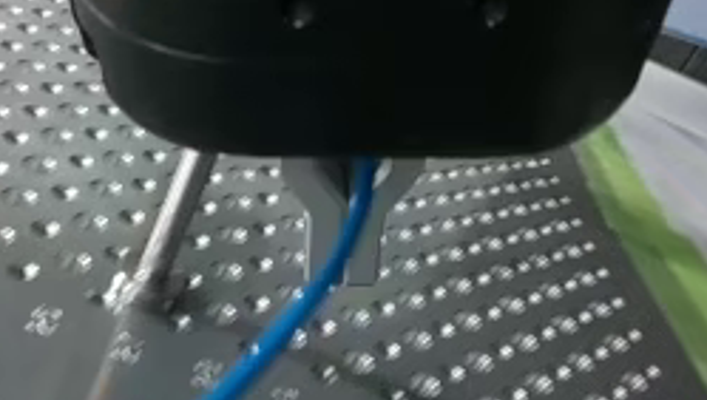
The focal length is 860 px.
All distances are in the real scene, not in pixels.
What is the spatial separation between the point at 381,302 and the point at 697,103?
58.7cm

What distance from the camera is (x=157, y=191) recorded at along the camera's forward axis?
10.28 inches

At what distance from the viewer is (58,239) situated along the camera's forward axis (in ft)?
0.724

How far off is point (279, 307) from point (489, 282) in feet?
0.313

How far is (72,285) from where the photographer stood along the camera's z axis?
8.19 inches

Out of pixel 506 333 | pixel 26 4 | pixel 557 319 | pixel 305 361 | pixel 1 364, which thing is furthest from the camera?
pixel 26 4

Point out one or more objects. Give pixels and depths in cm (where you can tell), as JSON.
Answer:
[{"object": "blue cable", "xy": [279, 330]}, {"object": "thin upright post", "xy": [174, 225], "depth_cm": 20.7}]

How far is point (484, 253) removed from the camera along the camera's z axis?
1.064 ft

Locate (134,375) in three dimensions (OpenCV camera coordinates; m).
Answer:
(-0.049, 0.040, 0.192)

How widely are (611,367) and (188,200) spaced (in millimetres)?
163

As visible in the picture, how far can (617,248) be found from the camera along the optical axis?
0.386 metres

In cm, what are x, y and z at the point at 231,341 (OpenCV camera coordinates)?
(-3.1, 3.6, 21.7)

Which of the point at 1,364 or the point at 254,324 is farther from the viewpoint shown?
the point at 254,324

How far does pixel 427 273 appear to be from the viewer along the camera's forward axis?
0.291 m

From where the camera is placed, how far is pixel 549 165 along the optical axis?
441mm

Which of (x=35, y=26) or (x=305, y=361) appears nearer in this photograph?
(x=305, y=361)

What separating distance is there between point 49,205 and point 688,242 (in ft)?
1.047

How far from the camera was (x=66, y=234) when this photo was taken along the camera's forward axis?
22.4 cm
